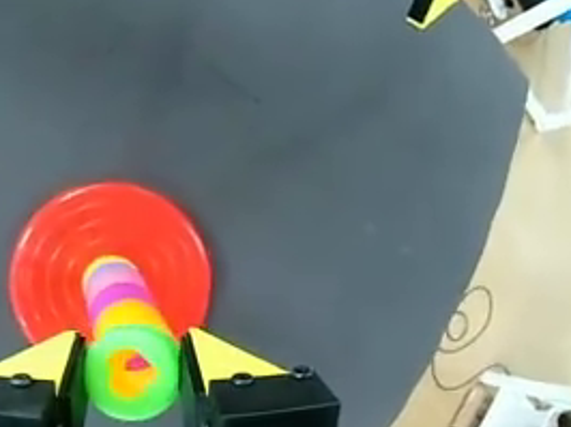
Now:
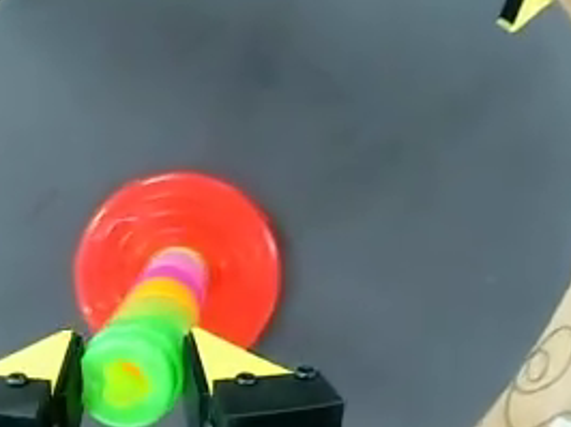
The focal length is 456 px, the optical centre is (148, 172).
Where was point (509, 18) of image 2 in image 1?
[418, 17]
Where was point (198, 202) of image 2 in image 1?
[124, 210]
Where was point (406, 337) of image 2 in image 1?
[336, 317]
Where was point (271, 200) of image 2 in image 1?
[193, 201]
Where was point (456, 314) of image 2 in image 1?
[380, 289]
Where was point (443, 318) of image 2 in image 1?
[368, 295]
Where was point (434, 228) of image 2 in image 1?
[351, 212]
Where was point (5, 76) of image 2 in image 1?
out of view
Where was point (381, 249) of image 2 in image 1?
[302, 238]
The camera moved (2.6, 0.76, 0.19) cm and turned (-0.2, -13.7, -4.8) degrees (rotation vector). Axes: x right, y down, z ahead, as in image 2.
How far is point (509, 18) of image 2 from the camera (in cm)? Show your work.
Match in image 1: (418, 17)
Lens distortion: too large to triangulate
Depth by eye ≈ 20.8 cm
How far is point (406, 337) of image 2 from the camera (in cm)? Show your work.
Match in image 1: (336, 317)
Lens distortion: too large to triangulate
Depth by eye ≈ 35.2 cm
